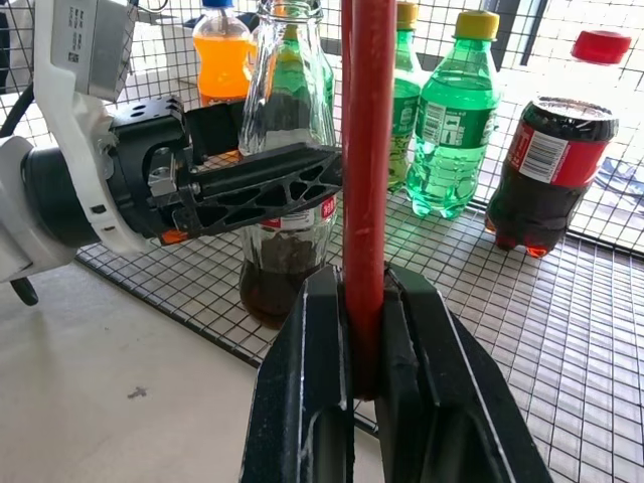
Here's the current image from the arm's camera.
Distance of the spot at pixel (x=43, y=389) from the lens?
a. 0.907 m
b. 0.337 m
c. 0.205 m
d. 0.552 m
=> c
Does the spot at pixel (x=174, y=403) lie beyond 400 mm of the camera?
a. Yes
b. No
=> b
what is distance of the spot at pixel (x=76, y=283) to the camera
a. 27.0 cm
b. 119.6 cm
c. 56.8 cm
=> a
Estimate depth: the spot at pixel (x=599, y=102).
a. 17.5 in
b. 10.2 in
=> b
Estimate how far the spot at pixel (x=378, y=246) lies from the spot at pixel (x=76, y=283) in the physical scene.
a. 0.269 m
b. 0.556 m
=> a
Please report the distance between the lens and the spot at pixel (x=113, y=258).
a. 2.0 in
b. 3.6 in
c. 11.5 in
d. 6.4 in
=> c
